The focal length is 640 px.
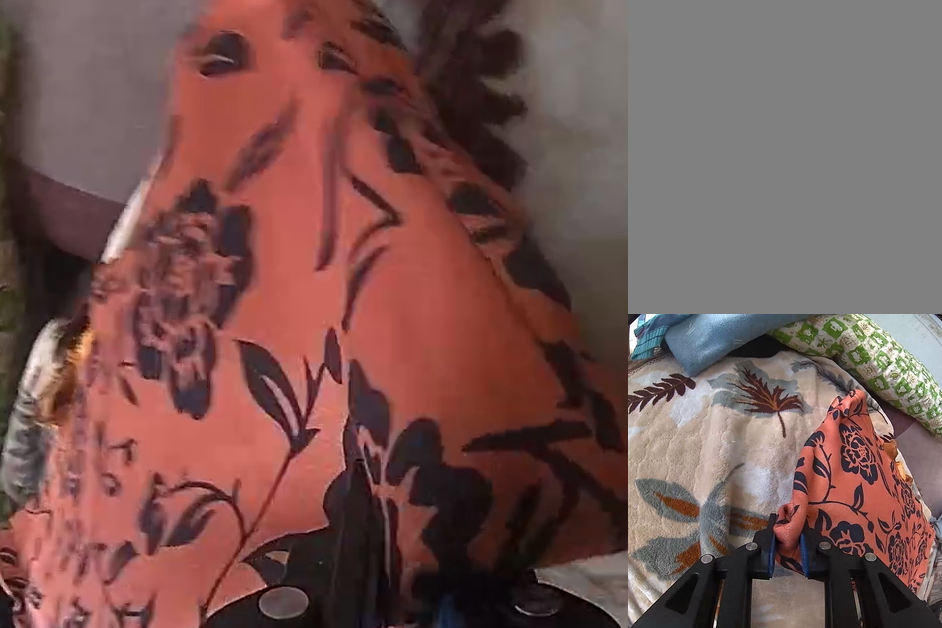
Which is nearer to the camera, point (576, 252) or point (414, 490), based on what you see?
point (414, 490)

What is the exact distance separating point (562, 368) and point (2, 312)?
487 millimetres

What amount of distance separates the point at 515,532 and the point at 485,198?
0.207 feet

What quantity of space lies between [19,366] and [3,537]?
153 millimetres

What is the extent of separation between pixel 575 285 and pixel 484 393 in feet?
0.154

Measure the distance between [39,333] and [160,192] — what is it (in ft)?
1.202

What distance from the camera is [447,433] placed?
9.3cm

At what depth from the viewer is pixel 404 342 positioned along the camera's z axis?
0.348 ft

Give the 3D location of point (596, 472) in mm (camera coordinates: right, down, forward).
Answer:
(42, 24, 86)

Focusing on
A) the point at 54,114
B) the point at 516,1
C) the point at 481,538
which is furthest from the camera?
the point at 54,114

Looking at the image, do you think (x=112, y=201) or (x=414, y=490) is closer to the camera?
(x=414, y=490)

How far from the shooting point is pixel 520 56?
14.8 cm

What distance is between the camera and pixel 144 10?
15.14 inches

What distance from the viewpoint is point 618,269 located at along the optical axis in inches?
4.60

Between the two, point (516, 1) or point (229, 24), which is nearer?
point (516, 1)

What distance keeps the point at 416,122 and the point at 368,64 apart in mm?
30

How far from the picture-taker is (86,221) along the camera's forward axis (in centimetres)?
50.0

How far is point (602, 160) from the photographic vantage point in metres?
0.123

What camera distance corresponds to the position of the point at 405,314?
109 millimetres

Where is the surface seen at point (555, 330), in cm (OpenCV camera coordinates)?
(3.9, 0.3, 9.8)

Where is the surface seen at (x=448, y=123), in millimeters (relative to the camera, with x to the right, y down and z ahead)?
(37, -53, 169)

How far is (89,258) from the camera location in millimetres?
546

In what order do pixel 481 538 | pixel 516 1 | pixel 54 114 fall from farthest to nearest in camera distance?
pixel 54 114 → pixel 516 1 → pixel 481 538
